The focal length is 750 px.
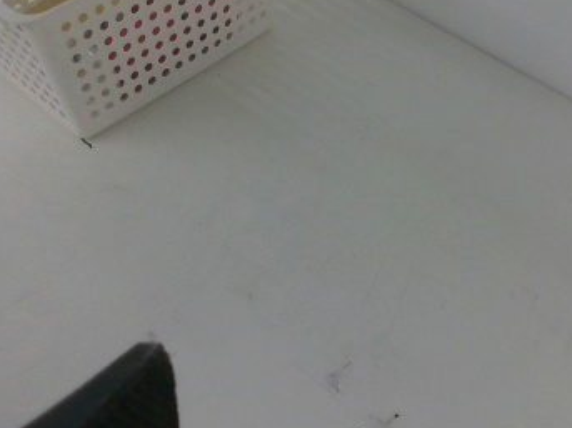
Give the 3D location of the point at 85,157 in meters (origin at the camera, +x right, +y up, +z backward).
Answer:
(-0.175, 0.050, -0.683)

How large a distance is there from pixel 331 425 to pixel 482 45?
17.00 inches

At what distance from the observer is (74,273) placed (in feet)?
1.981

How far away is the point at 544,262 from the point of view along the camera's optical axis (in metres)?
0.587

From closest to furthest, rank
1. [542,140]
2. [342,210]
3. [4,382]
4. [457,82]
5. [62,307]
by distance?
[4,382] < [62,307] < [342,210] < [542,140] < [457,82]

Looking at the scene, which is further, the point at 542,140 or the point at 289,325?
the point at 542,140

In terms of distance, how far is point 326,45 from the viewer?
0.769 meters

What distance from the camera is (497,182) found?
642mm

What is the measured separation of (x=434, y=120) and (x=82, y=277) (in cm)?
33.7

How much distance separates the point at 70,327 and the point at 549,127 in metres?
0.448

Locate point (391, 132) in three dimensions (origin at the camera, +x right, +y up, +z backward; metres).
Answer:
(0.097, 0.075, -0.686)

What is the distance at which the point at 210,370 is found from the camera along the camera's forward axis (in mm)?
544

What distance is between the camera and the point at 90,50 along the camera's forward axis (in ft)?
2.027

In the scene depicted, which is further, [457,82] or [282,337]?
[457,82]

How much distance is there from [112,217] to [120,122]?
0.369ft

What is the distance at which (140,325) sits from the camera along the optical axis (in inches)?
22.49

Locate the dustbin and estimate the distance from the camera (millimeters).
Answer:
(119,42), 636 millimeters

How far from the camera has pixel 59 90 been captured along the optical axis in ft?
2.049
